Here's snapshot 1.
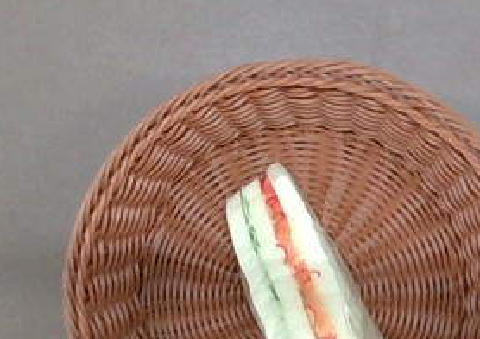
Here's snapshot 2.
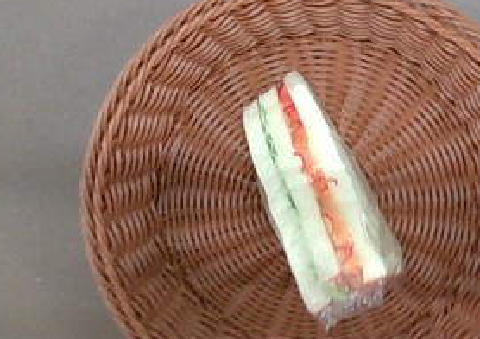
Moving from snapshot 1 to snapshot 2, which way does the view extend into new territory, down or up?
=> down
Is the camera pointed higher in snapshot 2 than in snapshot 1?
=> no
